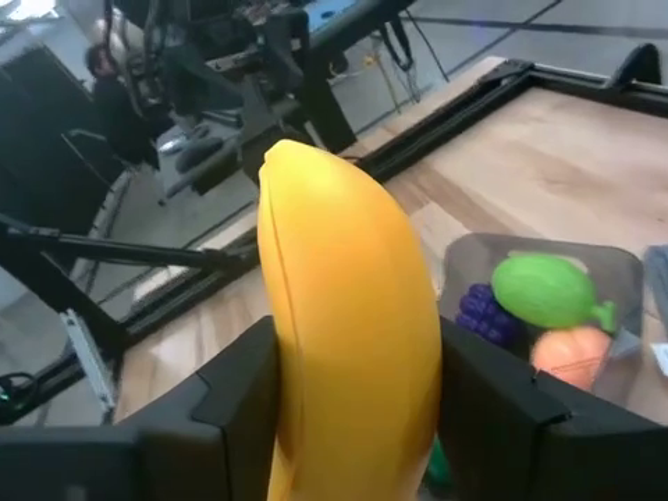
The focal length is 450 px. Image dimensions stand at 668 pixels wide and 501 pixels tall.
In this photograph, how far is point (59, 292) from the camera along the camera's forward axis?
60.3cm

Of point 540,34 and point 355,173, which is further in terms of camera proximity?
point 540,34

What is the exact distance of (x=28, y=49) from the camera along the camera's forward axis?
3.79 m

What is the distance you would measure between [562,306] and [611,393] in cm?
6.0

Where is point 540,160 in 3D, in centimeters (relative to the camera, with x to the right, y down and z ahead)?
(23.8, -10.4, 53.4)

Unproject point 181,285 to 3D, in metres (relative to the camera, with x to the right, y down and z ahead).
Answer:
(-0.241, 0.056, 0.699)

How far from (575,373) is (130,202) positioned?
471.4cm

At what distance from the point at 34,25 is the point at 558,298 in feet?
16.57

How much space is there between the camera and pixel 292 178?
0.09 meters

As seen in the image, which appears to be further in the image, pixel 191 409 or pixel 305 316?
pixel 305 316

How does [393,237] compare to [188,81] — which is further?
[188,81]

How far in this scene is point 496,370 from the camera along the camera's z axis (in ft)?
0.25

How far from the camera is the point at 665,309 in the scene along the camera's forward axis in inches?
13.16

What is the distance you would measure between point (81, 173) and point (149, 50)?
4.22 meters

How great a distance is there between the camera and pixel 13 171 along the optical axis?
3.59m

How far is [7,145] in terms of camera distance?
3538mm

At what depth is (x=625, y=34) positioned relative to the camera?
7.898 ft
